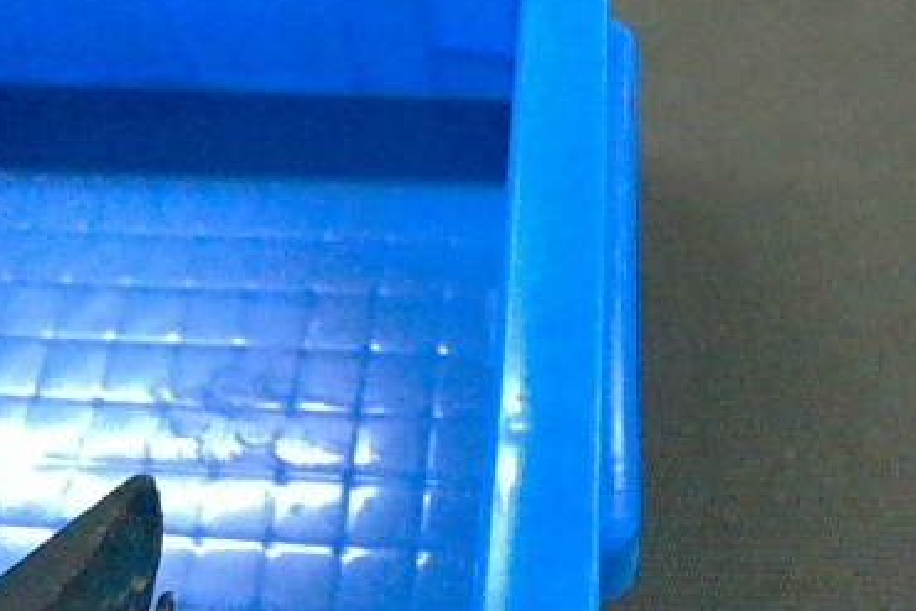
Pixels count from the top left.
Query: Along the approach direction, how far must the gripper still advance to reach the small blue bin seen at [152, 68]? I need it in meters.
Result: The small blue bin seen at [152, 68] is 0.280 meters ahead.
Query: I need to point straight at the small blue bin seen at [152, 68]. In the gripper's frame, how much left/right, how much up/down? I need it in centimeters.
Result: To line the gripper up with the small blue bin seen at [152, 68] in its own frame, it should move 13.7 centimeters left and 4.6 centimeters down.
